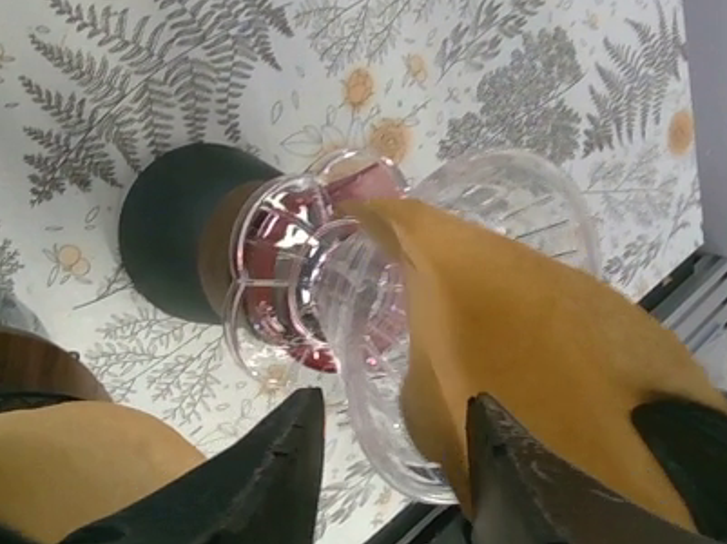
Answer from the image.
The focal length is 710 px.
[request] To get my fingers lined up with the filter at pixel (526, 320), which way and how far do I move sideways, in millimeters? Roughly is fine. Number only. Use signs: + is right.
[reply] 28
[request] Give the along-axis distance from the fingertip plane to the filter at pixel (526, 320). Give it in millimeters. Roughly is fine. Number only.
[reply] 13
